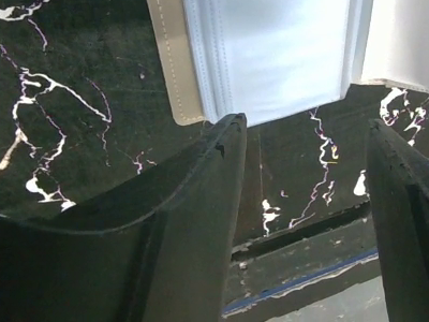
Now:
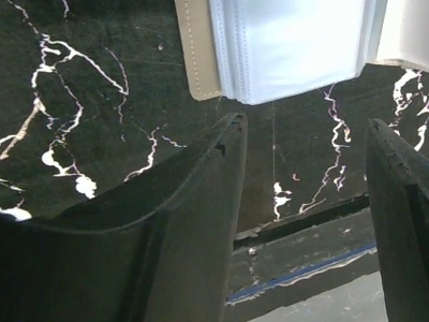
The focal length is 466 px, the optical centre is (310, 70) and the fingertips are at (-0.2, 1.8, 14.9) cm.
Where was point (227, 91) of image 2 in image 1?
[211, 116]
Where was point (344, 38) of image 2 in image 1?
[328, 60]
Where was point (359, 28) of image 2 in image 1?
[343, 50]
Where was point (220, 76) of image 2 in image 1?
[203, 102]
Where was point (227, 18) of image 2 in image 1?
[208, 47]
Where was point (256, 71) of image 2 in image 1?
[240, 96]
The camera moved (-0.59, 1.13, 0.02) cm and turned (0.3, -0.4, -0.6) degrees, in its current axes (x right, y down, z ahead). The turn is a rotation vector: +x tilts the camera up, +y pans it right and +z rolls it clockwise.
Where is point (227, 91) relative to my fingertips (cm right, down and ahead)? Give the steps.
Same point in image 1: (211, 116)
Lens distortion: small
Without the rotation = (211, 116) rotated by (-0.3, 0.4, 0.6) degrees = (214, 117)
Parallax in y = 117 − 91 = 26 px
Pixels from centre = 117 − 70 = 47 px
Depth = (focal length × move down − pixels from centre × move ahead) ÷ parallax = (466 × 1.13 − 47 × 0.02) ÷ 26 = (526.58 − 0.94) ÷ 26 = 525.64 ÷ 26 = 20.2 cm
Right of the camera = (x − centre x) × depth ÷ focal length = (227 − 310) × 20.2 ÷ 466 = -3.6 cm
Down from the camera = (y − centre y) × depth ÷ focal length = (91 − 70) × 20.2 ÷ 466 = 0.9 cm
From the fingertips = (right, down, depth) − fingertips = (-3.6, 0.9, 20.2) − (-0.2, 1.8, 14.9) = (-3.4, -0.9, 5.3) cm
If I closed now, would that point be between the fingertips? no
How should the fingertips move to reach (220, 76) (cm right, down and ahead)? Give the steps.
Same point in image 1: (203, 102)
Lens distortion: small
Without the rotation = (203, 102) rotated by (-0.3, 0.4, 0.6) degrees = (206, 103)
Parallax in y = 103 − 76 = 27 px
Pixels from centre = 103 − 70 = 33 px
Depth = (focal length × move down − pixels from centre × move ahead) ÷ parallax = (466 × 1.13 − 33 × 0.02) ÷ 27 = (526.58 − 0.66) ÷ 27 = 525.92 ÷ 27 = 19.5 cm
Right of the camera = (x − centre x) × depth ÷ focal length = (220 − 310) × 19.5 ÷ 466 = -3.8 cm
Down from the camera = (y − centre y) × depth ÷ focal length = (76 − 70) × 19.5 ÷ 466 = 0.3 cm
From the fingertips = (right, down, depth) − fingertips = (-3.8, 0.3, 19.5) − (-0.2, 1.8, 14.9) = (-3.6, -1.5, 4.6) cm
If I closed now, would that point be between the fingertips? no
